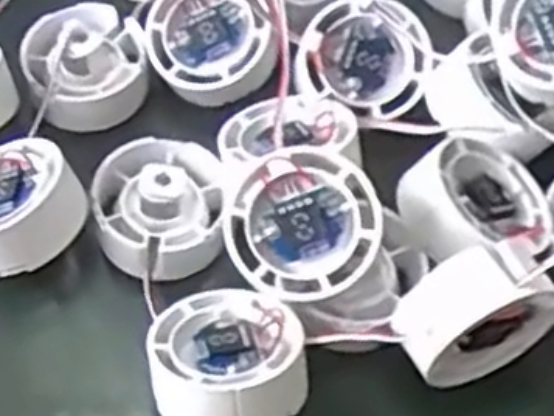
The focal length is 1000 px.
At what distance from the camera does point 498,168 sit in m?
0.409

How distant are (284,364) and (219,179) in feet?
0.299

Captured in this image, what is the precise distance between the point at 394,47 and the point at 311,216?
10.6 centimetres

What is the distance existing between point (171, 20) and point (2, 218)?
0.402 ft

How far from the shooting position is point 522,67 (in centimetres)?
39.8

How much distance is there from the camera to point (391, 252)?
39.7 centimetres

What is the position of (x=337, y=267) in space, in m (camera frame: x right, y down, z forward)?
(0.020, 0.021, 0.357)

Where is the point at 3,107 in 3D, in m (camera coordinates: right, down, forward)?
(-0.113, -0.041, 0.404)

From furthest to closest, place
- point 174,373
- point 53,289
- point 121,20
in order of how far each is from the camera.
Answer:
point 121,20
point 53,289
point 174,373

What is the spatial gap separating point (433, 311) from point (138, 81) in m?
0.162

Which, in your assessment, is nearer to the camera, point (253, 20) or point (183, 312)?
point (183, 312)

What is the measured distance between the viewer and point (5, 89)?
1.330 ft

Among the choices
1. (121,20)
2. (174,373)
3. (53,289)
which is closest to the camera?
(174,373)

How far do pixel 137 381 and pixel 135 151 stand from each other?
0.094 m

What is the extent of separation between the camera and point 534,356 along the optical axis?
1.272ft

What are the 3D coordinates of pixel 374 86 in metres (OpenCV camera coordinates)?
(0.040, -0.051, 0.428)

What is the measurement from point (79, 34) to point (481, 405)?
0.716ft

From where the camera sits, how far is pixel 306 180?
14.23 inches

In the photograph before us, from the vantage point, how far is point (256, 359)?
34.6 centimetres

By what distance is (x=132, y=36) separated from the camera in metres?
0.436

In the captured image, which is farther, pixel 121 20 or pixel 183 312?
pixel 121 20

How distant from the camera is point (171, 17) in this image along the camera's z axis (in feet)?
1.423
